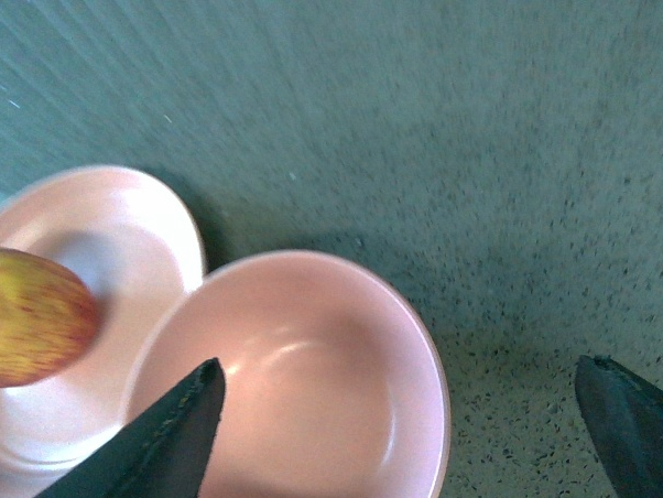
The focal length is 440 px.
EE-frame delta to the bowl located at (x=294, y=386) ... 3.7 cm left; 9.8 cm down; 9.2 cm forward
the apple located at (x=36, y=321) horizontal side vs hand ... left
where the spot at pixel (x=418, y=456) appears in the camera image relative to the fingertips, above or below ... below
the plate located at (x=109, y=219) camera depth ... 30.0 cm
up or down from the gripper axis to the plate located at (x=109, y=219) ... down
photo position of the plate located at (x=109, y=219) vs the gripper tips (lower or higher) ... higher
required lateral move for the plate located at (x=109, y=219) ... left
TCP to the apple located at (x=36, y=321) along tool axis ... 10.3 cm
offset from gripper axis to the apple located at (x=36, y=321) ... 16.9 cm left; 6.4 cm down
